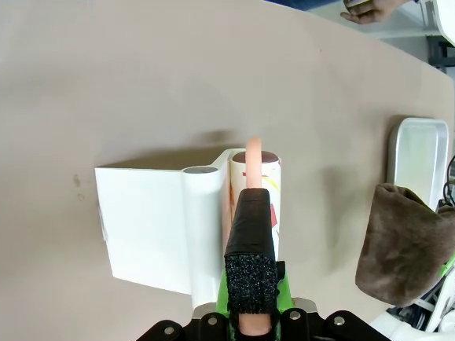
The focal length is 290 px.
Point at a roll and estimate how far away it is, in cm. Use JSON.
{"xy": [202, 181], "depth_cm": 17.5}
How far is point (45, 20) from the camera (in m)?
0.17
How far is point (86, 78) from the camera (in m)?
0.20
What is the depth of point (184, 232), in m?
0.20
